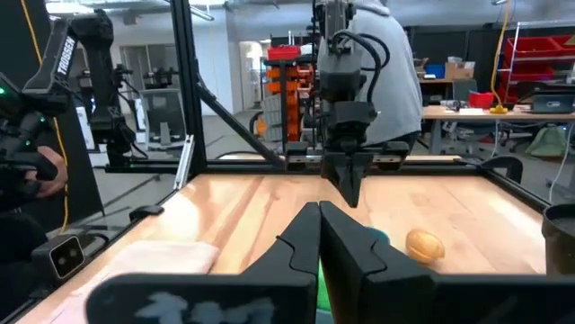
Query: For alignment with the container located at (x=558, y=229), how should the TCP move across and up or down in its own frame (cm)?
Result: Right: 25.1 centimeters, down: 10.3 centimeters.
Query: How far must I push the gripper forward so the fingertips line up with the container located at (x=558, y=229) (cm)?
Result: 14.5 centimeters.
